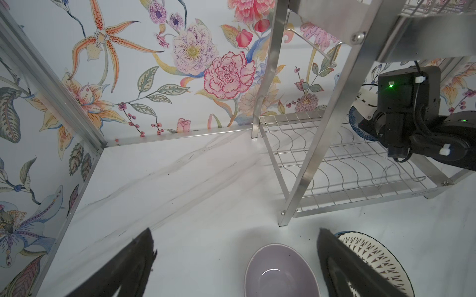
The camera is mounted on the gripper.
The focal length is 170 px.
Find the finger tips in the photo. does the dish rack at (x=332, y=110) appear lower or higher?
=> higher
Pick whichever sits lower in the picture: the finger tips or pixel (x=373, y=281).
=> pixel (x=373, y=281)
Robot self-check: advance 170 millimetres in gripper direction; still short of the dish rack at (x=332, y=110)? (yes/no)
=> no
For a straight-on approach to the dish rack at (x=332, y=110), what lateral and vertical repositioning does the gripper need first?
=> right 100 millimetres and up 41 millimetres
